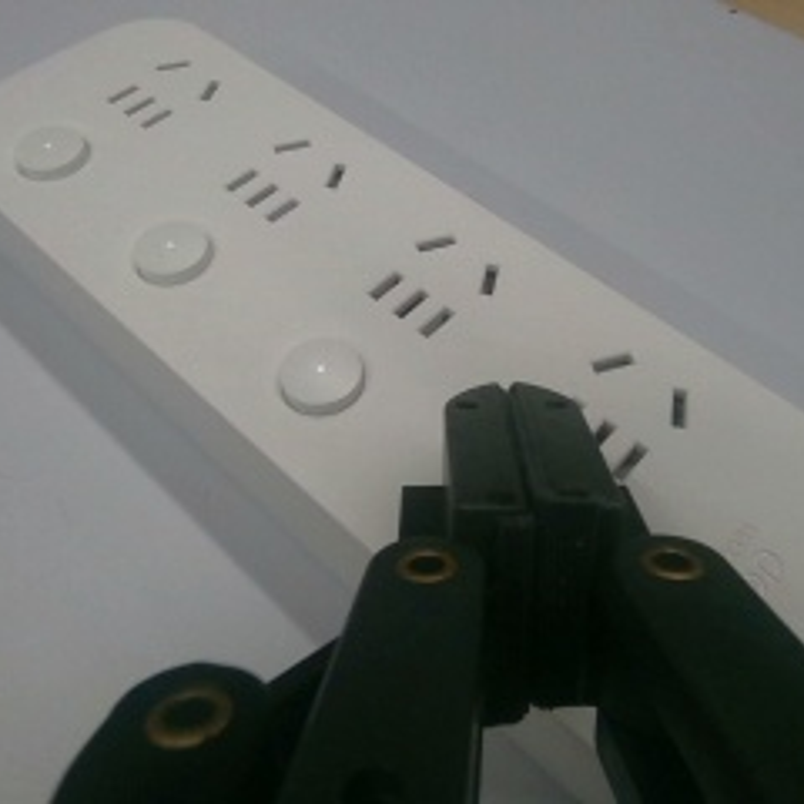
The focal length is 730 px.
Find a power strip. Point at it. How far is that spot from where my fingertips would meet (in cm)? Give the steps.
Where the fingertips would meet: pixel (485, 444), depth ≈ 11.2 cm
Power strip: pixel (303, 293), depth ≈ 13.4 cm
Forward = object depth − fingertip depth = 13.4 − 11.2 = 2.2 cm
Right of the fingertips ≈ -3.2 cm
Down from the fingertips ≈ -2.6 cm
Distance = √(forward² + right² + down²) = √(2.2² + (-3.2)² + (-2.6)²) = 4.7 cm
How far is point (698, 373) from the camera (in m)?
0.125
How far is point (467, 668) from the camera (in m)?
0.056
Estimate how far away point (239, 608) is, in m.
0.134
